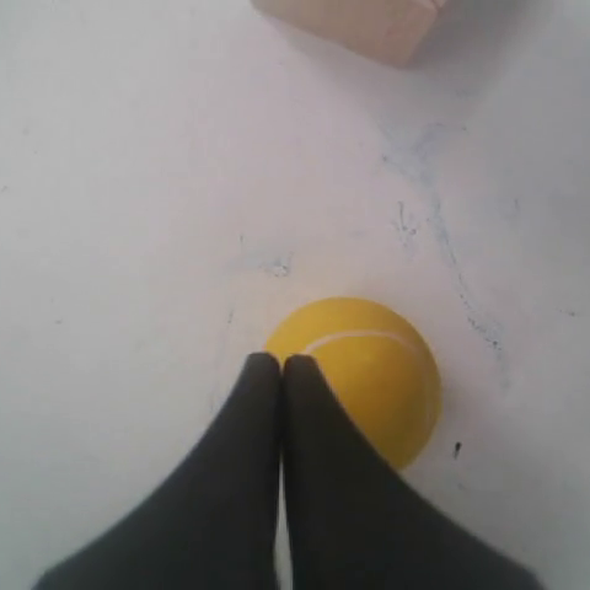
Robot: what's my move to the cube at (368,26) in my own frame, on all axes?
right: 29mm; up: 77mm; forward: 115mm
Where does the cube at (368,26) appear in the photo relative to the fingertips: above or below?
above
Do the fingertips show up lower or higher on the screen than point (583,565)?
higher
